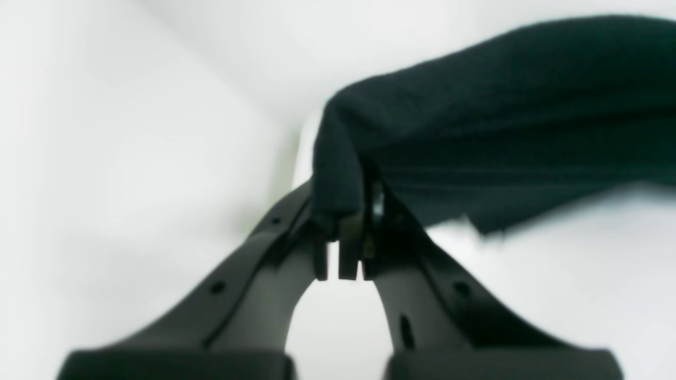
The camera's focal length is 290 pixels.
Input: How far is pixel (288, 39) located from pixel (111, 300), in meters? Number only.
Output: 0.500
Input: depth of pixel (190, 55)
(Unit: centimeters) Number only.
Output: 51.8
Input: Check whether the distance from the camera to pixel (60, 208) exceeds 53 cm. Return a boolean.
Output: false
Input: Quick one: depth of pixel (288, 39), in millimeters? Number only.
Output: 524
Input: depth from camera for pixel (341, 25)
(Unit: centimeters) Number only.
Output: 49.6
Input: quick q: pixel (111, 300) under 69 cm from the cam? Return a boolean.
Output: true
